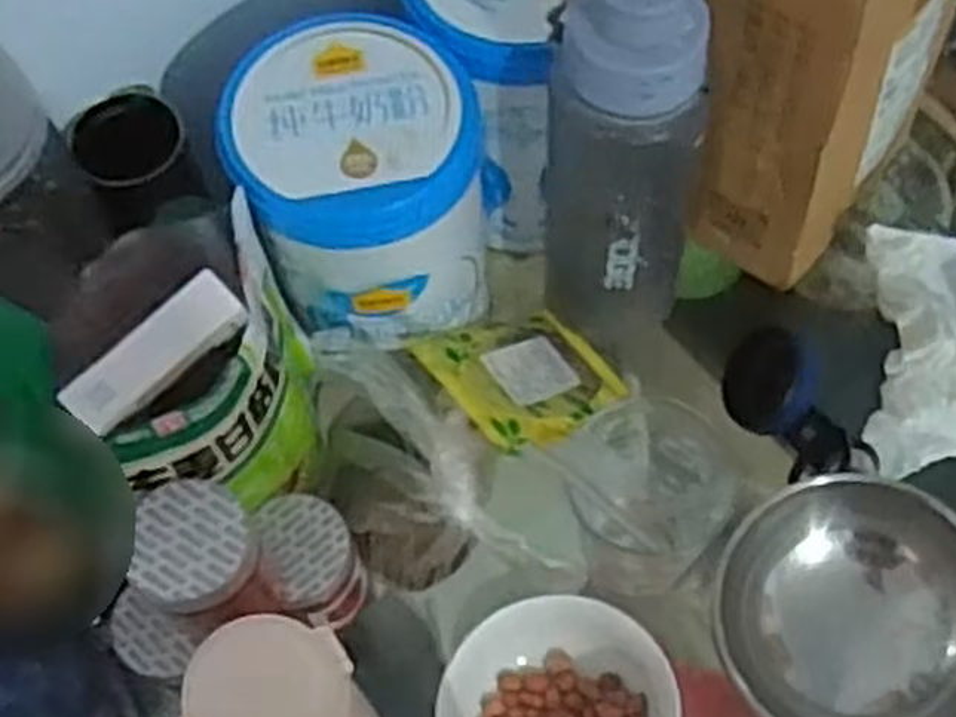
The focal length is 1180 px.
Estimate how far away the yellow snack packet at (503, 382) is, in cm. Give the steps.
Edge pixels: (405, 349), (627, 393)
Actual size ≈ 13.3 cm
Size in the image = √((627 - 405)² + (393 - 349)²) = 226 px
Depth = focal length × actual size / size in the image = 1180 × 13.3 / 226 = 69.4 cm
